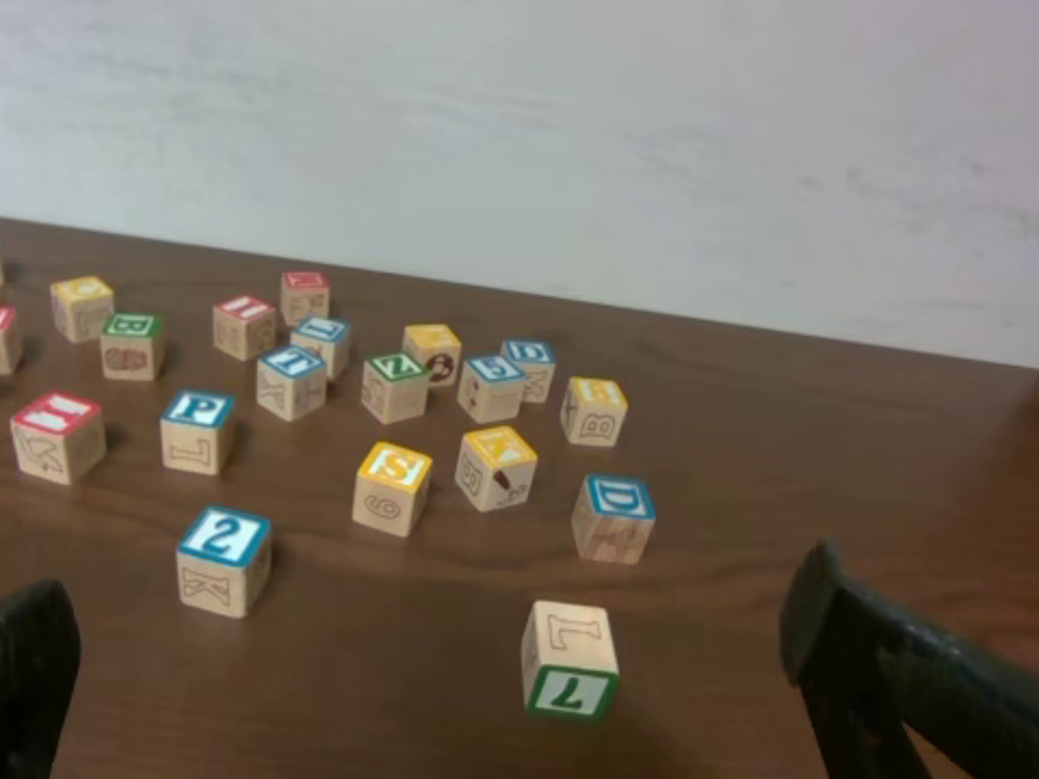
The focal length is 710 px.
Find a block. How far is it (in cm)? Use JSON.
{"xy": [226, 544], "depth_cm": 28.3}
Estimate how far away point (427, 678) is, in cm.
27.9
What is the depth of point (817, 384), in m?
0.547
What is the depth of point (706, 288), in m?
0.612
